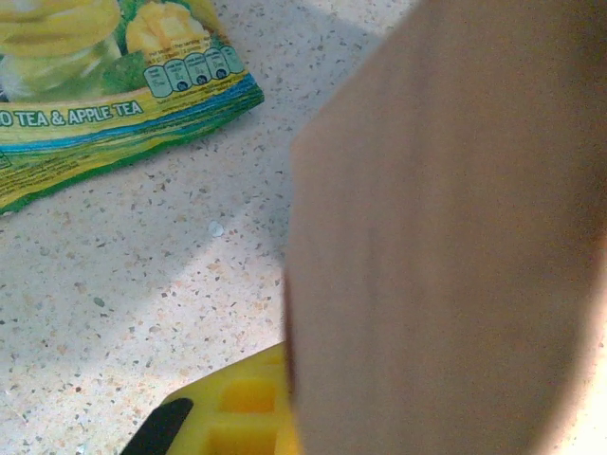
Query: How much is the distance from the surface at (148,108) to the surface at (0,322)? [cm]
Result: 11.9
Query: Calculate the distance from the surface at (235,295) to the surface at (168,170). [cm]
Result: 7.0
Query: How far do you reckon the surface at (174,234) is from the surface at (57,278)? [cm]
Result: 5.6
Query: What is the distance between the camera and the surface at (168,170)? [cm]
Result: 18.0
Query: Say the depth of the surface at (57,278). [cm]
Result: 17.0
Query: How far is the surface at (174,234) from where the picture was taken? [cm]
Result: 18.0
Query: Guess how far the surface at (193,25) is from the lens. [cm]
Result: 14.7
